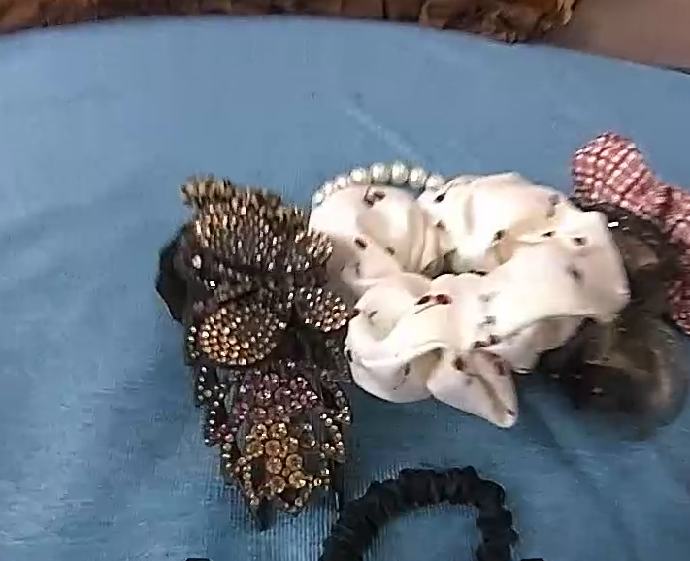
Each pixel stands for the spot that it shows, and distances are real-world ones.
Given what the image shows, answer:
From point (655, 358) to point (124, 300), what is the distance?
0.18 metres

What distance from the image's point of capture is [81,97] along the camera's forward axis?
0.31m

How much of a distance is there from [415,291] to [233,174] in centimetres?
14.0

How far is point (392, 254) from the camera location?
0.540 feet

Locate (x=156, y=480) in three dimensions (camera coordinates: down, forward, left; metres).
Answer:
(0.054, 0.153, 0.053)

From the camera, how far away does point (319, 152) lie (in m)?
0.28

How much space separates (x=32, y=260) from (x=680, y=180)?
0.35 metres

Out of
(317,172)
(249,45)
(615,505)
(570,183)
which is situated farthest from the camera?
(249,45)

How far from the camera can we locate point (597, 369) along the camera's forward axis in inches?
6.61

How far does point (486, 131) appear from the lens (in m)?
0.32

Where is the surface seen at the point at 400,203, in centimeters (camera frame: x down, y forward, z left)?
(-2.3, 17.5, -1.6)

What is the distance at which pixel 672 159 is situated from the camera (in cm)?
35.0

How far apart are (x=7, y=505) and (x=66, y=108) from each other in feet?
0.76

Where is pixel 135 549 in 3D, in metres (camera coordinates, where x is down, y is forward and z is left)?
(0.068, 0.137, 0.056)

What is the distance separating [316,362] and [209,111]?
19.8 centimetres

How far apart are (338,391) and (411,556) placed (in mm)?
49

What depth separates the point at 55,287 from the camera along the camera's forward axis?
20.1cm

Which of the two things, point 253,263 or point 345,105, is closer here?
point 253,263

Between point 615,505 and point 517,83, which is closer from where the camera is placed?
point 615,505

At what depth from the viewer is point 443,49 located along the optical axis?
16.27 inches

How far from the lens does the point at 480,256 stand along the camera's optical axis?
158 millimetres

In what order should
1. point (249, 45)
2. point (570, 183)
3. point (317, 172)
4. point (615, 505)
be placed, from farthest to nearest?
1. point (249, 45)
2. point (570, 183)
3. point (317, 172)
4. point (615, 505)
